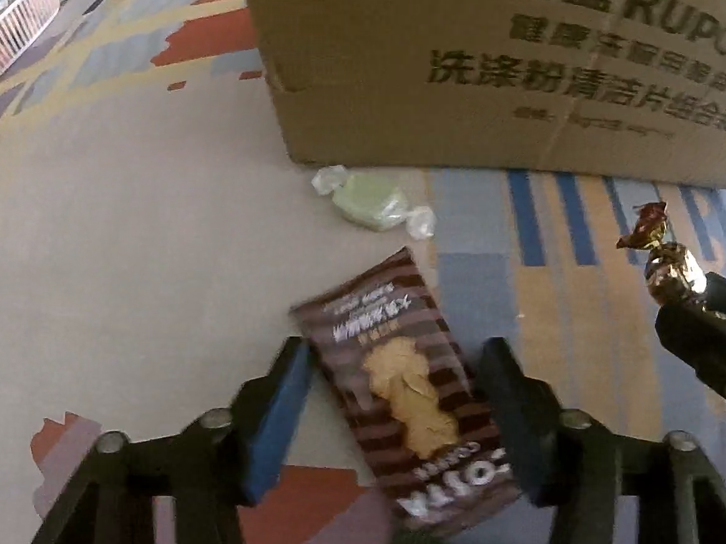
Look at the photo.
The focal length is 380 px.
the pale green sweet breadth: 1.0 inches
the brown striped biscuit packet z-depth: 4.5 inches
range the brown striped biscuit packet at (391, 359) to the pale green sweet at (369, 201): 2.2 inches
